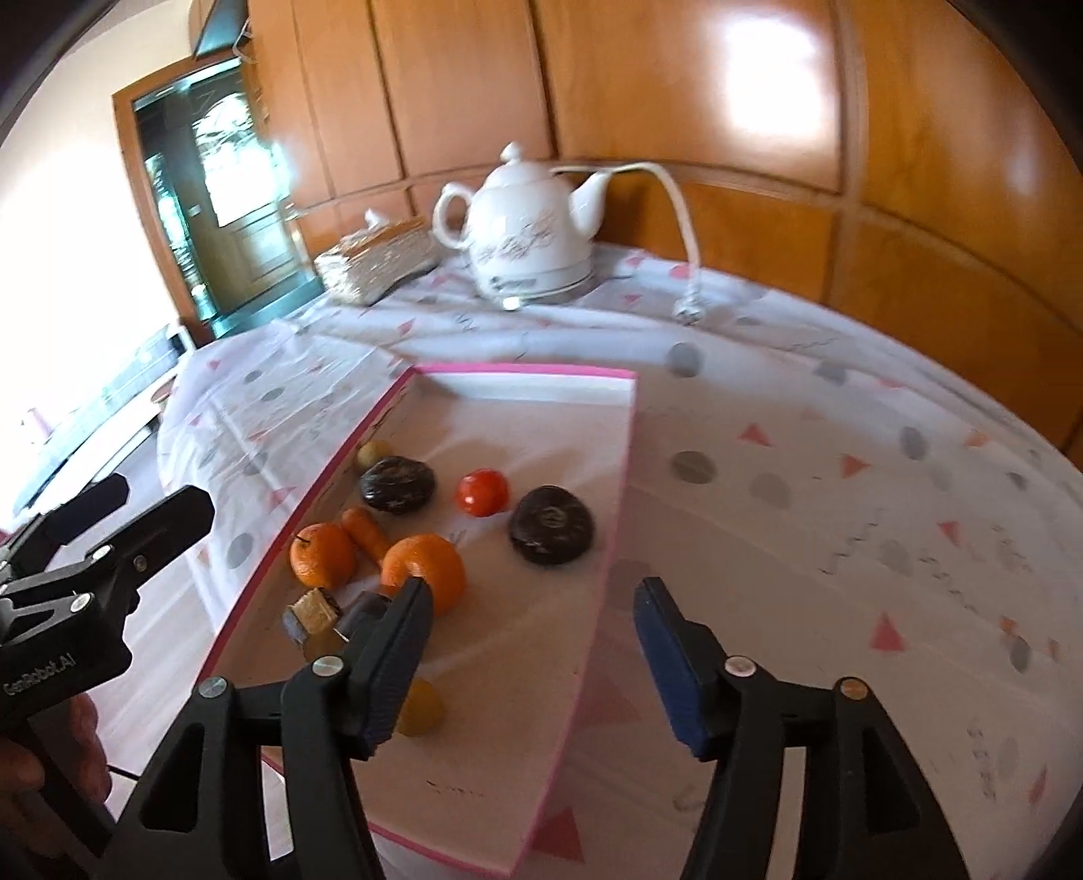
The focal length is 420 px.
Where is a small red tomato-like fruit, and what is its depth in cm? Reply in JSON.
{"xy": [482, 490], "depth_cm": 23.1}
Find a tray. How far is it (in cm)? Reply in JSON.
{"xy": [460, 793], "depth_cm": 13.8}
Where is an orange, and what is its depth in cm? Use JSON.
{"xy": [430, 557], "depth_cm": 18.7}
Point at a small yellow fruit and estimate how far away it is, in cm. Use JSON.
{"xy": [423, 710], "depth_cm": 15.2}
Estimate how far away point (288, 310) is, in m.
0.669
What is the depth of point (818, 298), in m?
0.357
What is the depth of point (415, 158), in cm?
59.9
